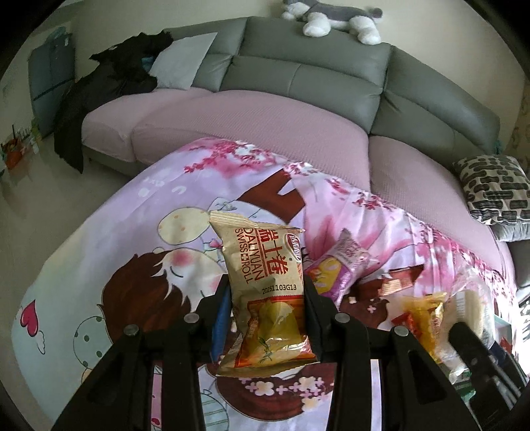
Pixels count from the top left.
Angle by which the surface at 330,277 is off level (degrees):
20
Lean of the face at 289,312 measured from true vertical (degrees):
66
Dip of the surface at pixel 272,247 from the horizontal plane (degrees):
12
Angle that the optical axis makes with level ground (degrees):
46
